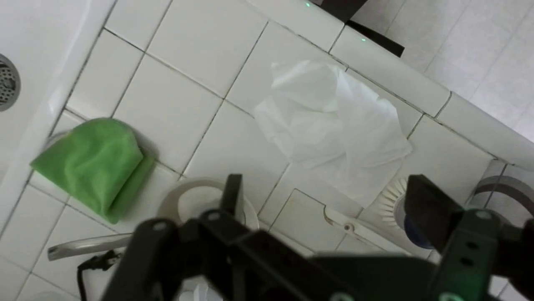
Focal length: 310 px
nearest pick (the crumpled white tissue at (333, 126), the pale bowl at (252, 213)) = crumpled white tissue
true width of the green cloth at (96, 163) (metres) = 0.115
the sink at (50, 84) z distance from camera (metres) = 0.381
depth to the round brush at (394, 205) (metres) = 0.386
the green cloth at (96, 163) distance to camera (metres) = 0.372
